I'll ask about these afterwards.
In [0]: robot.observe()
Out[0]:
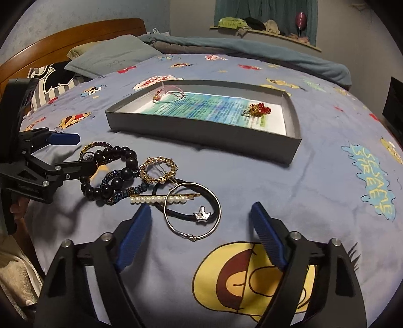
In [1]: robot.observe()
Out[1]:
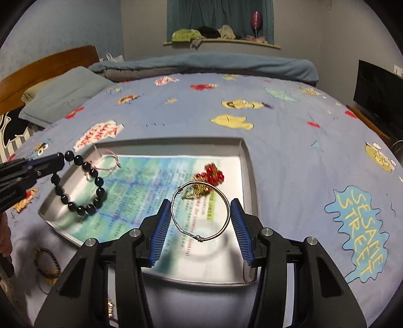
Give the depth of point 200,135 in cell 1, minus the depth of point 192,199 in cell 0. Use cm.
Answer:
17 cm.
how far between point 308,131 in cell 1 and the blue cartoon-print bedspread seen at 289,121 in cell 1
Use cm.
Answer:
About 6 cm.
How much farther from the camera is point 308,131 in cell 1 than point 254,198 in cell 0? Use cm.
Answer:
17 cm.
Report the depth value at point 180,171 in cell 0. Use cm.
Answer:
About 16 cm.
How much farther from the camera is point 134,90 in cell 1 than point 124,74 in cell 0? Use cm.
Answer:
12 cm.
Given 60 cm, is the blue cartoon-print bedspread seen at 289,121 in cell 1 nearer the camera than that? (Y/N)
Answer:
Y.
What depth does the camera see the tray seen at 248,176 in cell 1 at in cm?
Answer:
About 17 cm.
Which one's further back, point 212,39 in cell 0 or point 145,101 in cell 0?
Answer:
Point 212,39 in cell 0.
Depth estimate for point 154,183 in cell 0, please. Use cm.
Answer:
About 15 cm.
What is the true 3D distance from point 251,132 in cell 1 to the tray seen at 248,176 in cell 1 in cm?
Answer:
About 16 cm.
